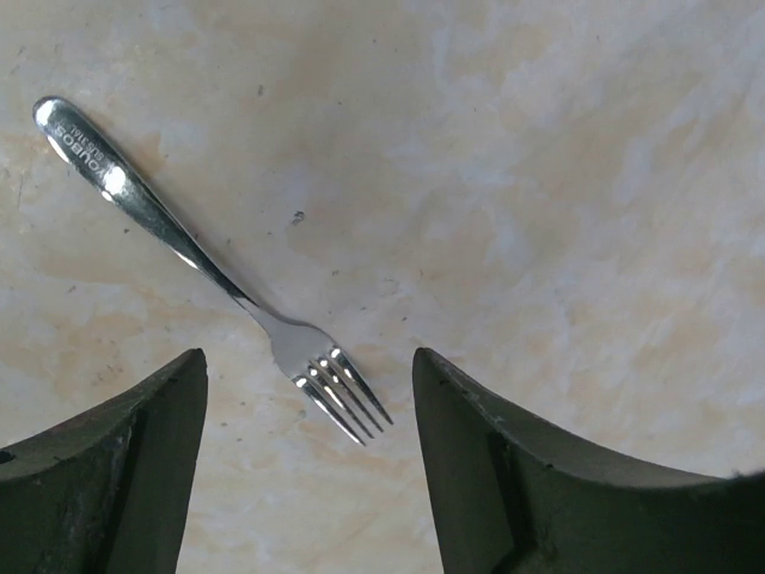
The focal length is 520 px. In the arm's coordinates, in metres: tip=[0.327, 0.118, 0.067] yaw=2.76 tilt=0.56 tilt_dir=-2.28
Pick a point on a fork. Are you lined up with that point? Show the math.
Fork: at (310, 358)
Going straight down, the gripper lands at: (284, 300)
Offset right in the picture ≈ 0.009 m
Offset up in the picture ≈ -0.025 m
Picture right, in the arm's axes = (cos(yaw), sin(yaw)) = (cos(2.76), sin(2.76)) = (-0.928, 0.372)
Picture up, in the arm's axes = (-sin(yaw), cos(yaw)) = (-0.372, -0.928)
Move = offset right · picture right + offset up · picture up = 0.009 · (-0.928, 0.372) + (-0.025) · (-0.372, -0.928) = (0.001, 0.027) m
Goal = tip + move = (0.327, 0.118) + (0.001, 0.027) = (0.328, 0.145) m
Distance to move = √(0.001² + 0.027²) = 0.027 m
Lined up (within 0.02 m)? 0.027 ≥ 0.02, so no
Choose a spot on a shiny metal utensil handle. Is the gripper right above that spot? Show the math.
Shiny metal utensil handle: at (81, 144)
Going straight down, the gripper lands at: (284, 300)
Offset right in the picture ≈ -0.064 m
Offset up in the picture ≈ 0.058 m
Picture right, in the arm's axes = (cos(yaw), sin(yaw)) = (cos(2.76), sin(2.76)) = (-0.928, 0.372)
Picture up, in the arm's axes = (-sin(yaw), cos(yaw)) = (-0.372, -0.928)
Move = offset right · picture right + offset up · picture up = -0.064 · (-0.928, 0.372) + 0.058 · (-0.372, -0.928) = (0.038, -0.078) m
Goal = tip + move = (0.327, 0.118) + (0.038, -0.078) = (0.365, 0.040) m
Distance to move = √(0.038² + (-0.078)²) = 0.087 m
Lined up (within 0.02 m)? 0.087 ≥ 0.02, so no
